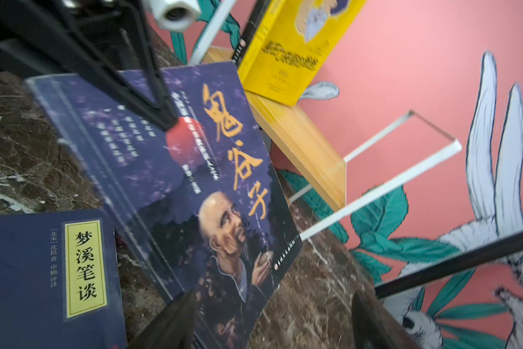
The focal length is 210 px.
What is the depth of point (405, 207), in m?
0.645
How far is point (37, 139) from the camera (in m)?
0.282
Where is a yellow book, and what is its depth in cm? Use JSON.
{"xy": [310, 14], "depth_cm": 27.3}
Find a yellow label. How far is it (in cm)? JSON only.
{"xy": [86, 284], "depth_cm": 21.9}
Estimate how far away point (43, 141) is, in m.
0.284
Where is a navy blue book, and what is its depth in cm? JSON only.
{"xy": [187, 185], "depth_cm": 15.4}
